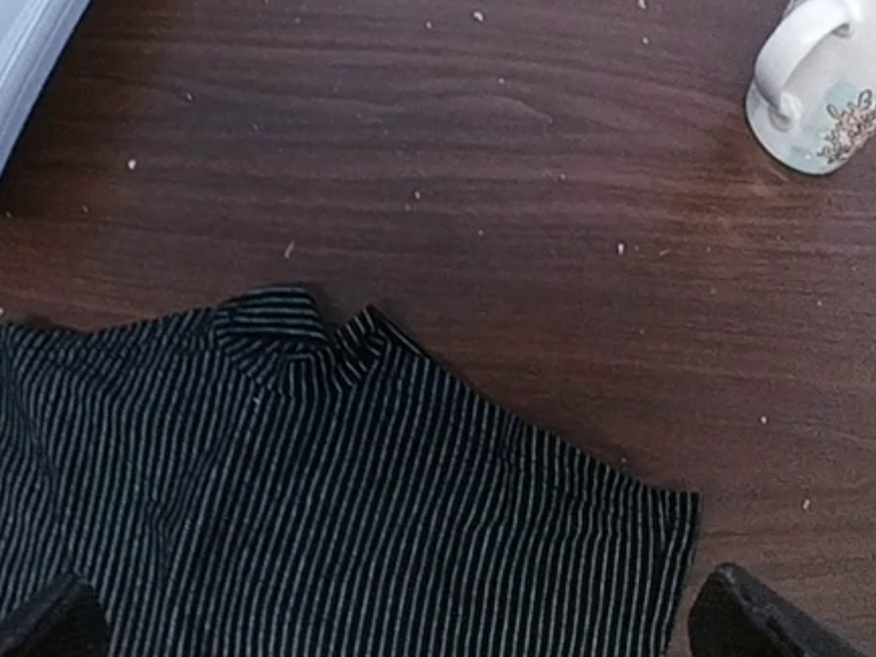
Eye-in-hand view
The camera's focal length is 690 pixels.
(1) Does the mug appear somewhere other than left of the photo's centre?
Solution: Yes.
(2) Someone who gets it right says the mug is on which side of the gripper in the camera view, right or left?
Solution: Right.
